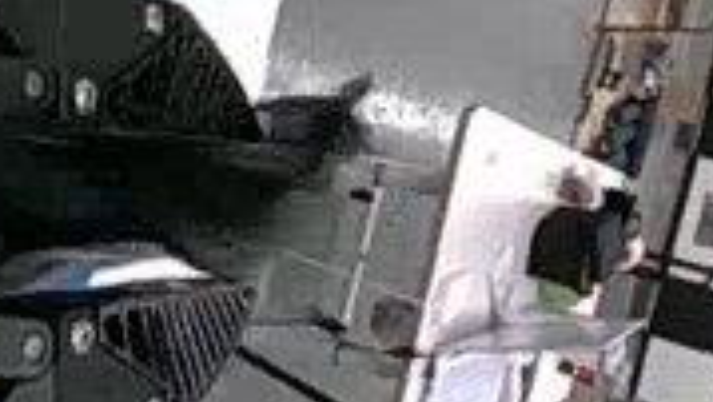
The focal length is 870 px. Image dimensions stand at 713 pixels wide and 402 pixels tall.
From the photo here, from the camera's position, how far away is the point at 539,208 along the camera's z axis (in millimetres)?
1492

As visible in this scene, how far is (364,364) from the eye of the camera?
1217mm

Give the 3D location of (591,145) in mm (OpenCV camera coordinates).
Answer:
(1301, -311, 4642)

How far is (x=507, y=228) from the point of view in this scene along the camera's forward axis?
4.430ft

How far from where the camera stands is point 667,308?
29.265 ft

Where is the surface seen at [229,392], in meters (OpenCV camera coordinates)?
(-0.294, 0.463, 2.172)

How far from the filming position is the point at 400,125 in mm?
2710

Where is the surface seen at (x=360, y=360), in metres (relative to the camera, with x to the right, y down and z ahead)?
(0.010, 0.222, 1.220)

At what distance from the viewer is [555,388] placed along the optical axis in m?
1.95

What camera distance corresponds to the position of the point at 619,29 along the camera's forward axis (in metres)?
4.44

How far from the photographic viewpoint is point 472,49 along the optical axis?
10.045ft

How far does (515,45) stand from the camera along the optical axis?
11.135 ft
